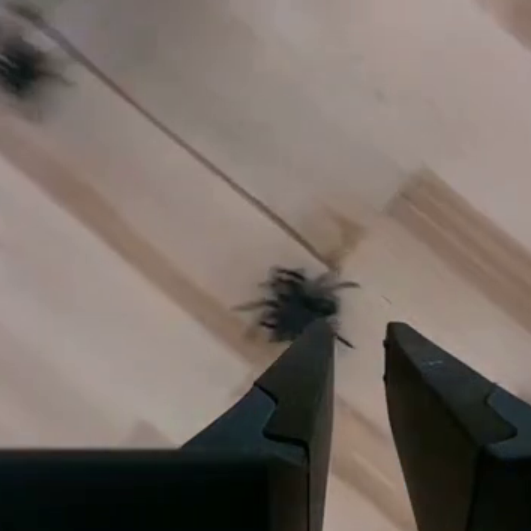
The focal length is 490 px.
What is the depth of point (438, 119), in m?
0.146
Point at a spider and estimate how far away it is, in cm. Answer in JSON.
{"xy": [294, 300], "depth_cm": 16.1}
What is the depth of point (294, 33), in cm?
14.8
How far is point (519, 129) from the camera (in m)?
0.142
